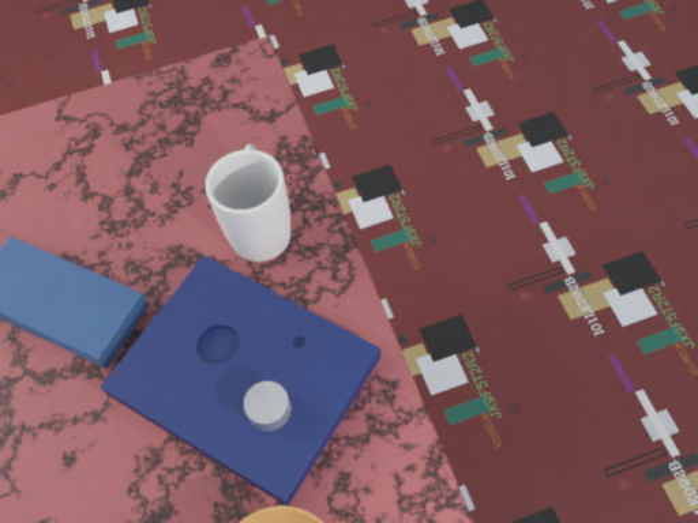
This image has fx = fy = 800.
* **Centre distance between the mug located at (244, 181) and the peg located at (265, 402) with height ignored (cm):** 20.6
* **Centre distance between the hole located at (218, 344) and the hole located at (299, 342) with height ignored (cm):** 7.9
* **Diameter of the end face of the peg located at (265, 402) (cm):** 4.0
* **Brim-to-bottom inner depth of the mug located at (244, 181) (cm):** 9.5
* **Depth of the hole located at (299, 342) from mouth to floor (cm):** 0.5
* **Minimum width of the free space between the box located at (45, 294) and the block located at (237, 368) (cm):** 1.8
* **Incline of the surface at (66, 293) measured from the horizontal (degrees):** 0
